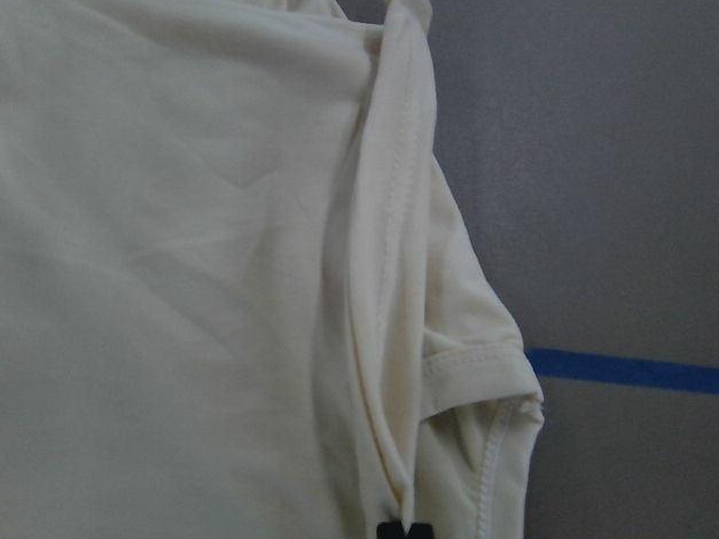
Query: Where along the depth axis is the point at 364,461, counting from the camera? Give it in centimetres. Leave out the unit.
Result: 16.1
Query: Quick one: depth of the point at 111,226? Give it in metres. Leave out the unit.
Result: 0.190
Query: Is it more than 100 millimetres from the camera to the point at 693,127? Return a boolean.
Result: true
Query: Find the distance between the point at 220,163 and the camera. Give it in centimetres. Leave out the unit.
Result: 20.2
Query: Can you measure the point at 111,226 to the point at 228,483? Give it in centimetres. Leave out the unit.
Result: 9.8
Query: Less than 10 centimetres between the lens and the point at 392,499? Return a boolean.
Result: false
